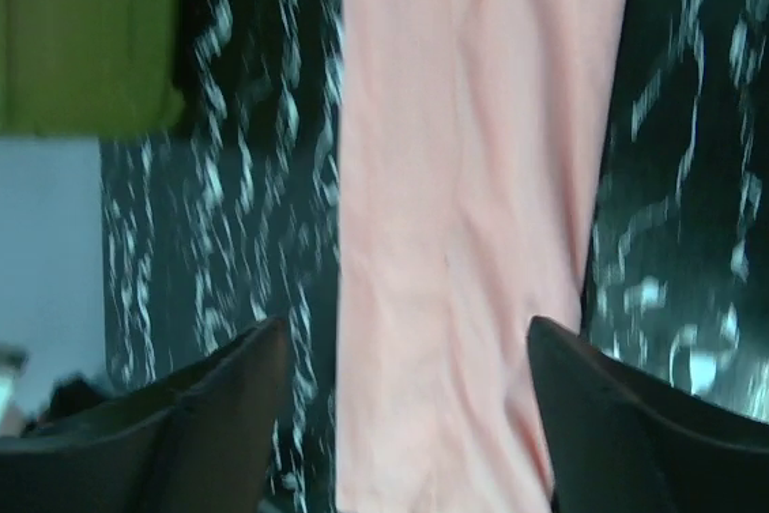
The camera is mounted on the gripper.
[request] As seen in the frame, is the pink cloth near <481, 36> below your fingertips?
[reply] no
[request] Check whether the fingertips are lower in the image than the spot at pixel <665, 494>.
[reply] no
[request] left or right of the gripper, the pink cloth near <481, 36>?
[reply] right
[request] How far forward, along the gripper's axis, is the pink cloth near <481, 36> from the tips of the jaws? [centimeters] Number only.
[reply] 23.2
